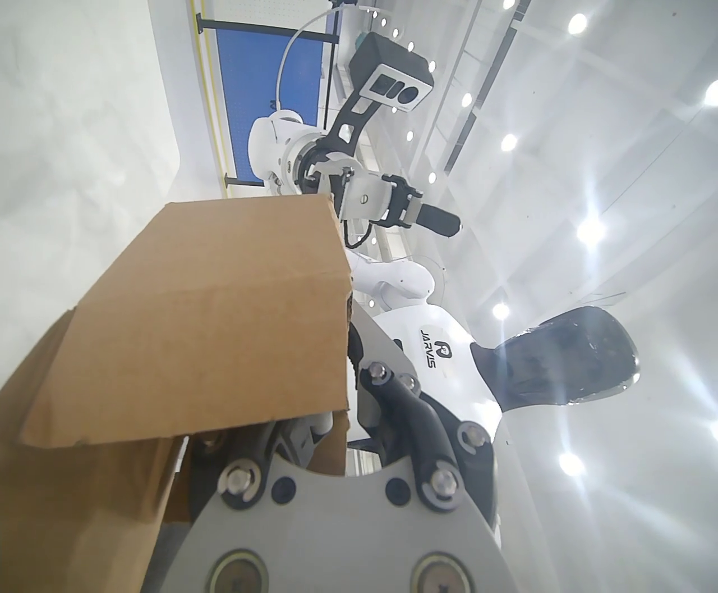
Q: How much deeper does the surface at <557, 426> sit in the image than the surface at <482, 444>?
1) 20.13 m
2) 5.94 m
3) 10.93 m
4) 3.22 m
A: 4)
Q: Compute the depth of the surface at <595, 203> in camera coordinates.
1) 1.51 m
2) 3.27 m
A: 2)
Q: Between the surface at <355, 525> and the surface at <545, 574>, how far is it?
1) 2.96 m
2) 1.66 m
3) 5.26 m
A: 3)
